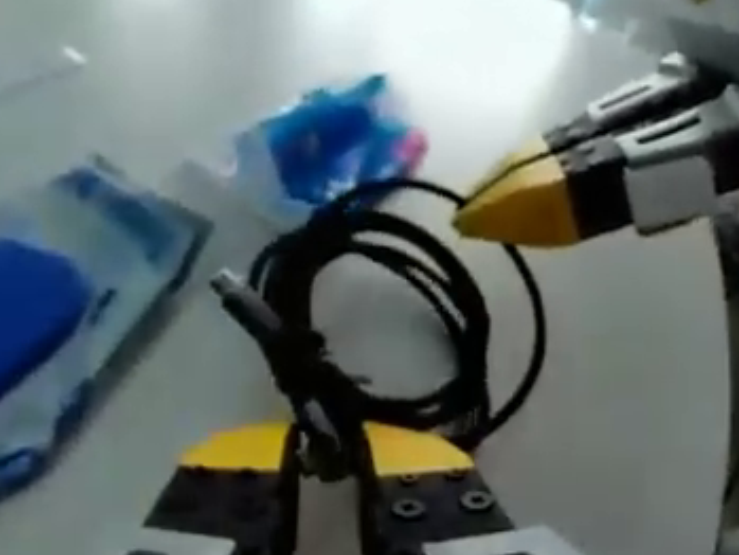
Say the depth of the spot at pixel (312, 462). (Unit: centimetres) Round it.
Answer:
12
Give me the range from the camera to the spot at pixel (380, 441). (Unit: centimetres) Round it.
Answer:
10
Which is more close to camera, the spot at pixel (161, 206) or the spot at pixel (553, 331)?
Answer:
spot at pixel (161, 206)
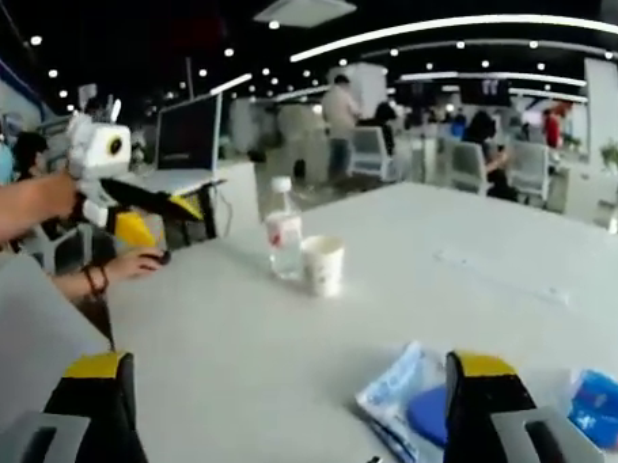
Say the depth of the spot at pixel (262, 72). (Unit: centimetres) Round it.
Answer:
477
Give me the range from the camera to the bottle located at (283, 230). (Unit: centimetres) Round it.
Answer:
48
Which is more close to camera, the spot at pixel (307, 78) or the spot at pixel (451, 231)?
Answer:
spot at pixel (451, 231)
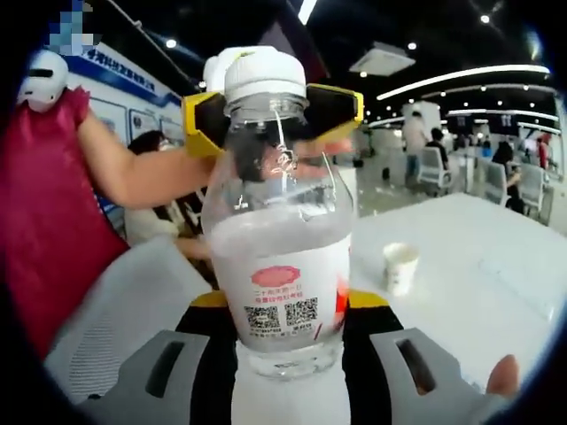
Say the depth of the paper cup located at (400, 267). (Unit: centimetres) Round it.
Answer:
27
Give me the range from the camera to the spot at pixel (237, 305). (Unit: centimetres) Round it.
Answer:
7
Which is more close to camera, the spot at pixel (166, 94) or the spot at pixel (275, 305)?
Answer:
spot at pixel (275, 305)
